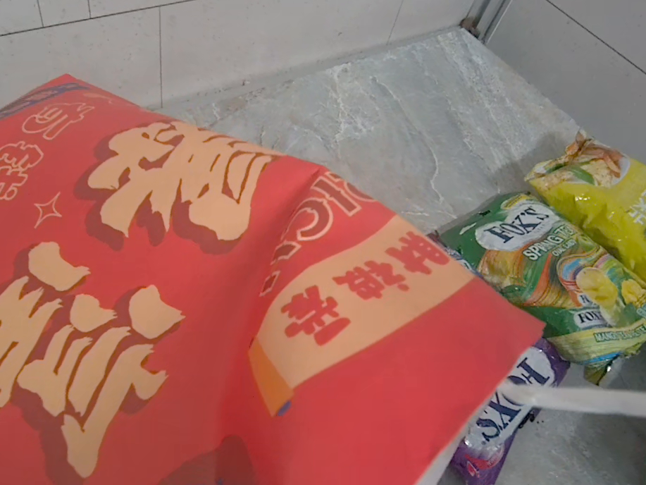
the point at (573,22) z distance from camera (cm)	68.2
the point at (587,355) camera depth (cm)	35.9
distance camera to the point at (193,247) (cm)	14.2
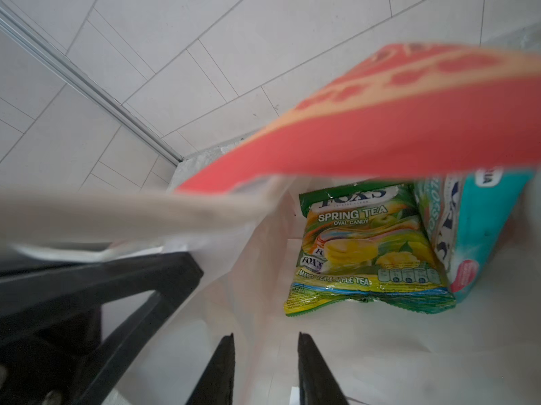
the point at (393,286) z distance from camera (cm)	20.0
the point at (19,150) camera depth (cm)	48.4
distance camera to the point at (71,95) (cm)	56.2
